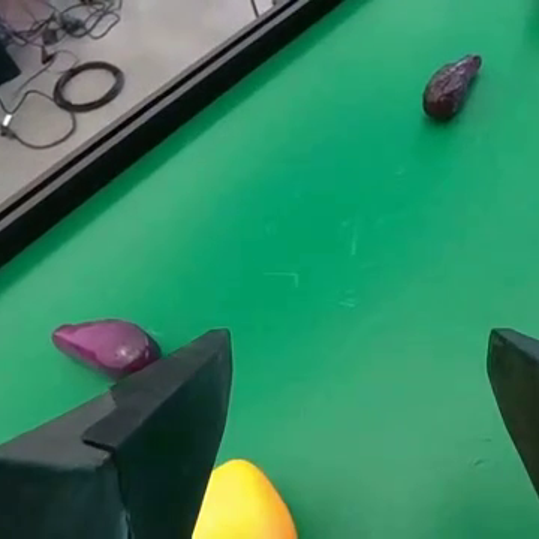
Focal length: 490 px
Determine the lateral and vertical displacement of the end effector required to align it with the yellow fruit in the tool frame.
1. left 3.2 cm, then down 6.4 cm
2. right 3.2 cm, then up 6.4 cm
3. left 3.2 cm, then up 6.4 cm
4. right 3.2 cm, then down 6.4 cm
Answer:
1. left 3.2 cm, then down 6.4 cm
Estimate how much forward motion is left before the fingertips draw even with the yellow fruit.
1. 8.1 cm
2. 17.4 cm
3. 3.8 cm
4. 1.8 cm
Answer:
4. 1.8 cm
